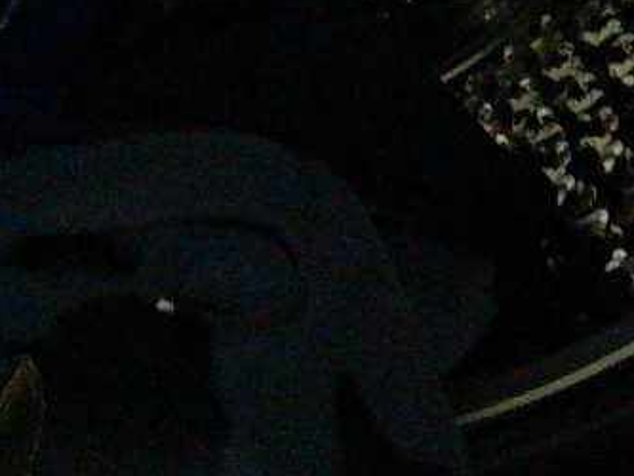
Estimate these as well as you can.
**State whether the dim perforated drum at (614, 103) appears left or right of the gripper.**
Right

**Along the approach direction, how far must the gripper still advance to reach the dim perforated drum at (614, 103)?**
338mm

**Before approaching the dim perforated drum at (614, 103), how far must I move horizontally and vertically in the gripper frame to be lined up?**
Right 189mm, down 76mm

